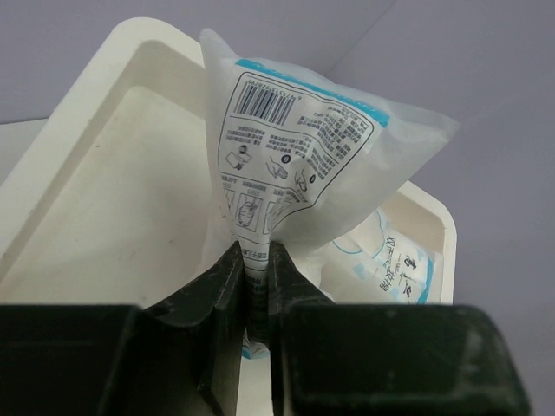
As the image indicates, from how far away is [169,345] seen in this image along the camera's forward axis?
4.7cm

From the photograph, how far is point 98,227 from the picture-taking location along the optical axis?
0.166 meters

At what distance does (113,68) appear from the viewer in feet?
0.543

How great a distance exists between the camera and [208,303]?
81mm

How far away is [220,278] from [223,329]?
1.9 centimetres

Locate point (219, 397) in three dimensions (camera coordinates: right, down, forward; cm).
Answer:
(-1.2, 4.5, 8.1)

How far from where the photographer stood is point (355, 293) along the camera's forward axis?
184 millimetres

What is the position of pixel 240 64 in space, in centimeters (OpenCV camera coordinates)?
(-1.1, -5.3, 12.3)

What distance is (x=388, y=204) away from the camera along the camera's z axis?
247 mm

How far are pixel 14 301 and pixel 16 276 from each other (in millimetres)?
10

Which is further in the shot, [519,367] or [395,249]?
[519,367]

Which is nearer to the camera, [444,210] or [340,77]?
[444,210]

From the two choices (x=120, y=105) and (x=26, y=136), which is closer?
(x=120, y=105)

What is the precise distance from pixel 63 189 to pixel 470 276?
684mm

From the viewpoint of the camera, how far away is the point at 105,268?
161 millimetres

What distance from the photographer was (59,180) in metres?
0.151

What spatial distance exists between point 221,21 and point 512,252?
0.585 metres
